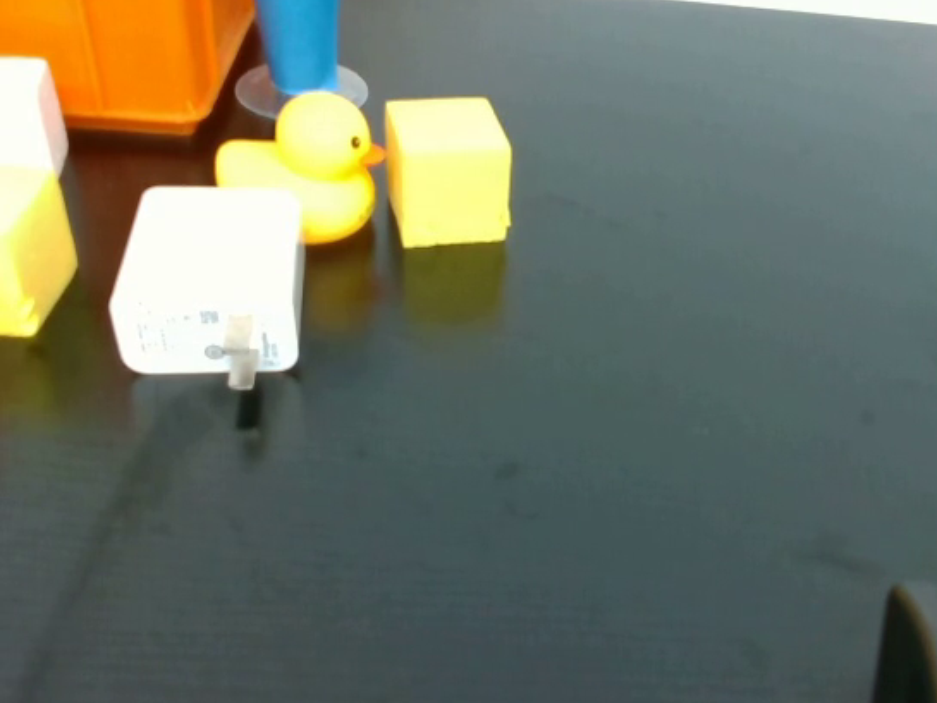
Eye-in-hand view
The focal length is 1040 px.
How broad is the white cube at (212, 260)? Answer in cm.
5.1 centimetres
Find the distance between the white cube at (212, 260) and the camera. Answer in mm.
305 millimetres
